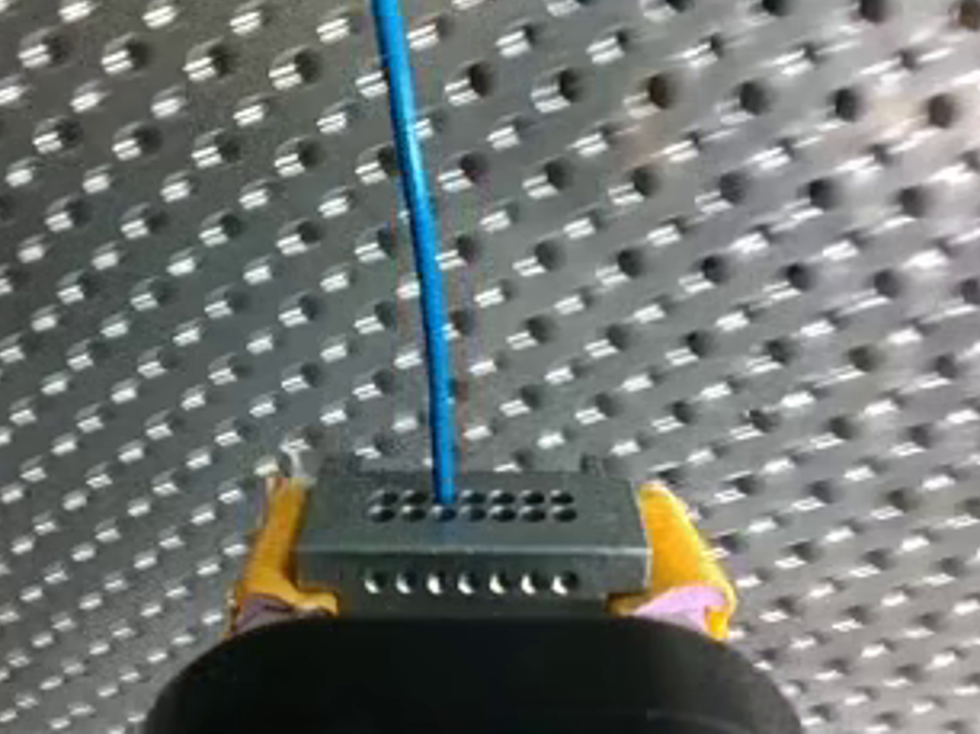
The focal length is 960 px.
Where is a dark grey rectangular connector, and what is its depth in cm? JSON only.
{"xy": [533, 549], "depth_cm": 11.1}
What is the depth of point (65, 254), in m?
0.25
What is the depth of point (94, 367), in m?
0.27
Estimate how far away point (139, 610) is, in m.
0.31
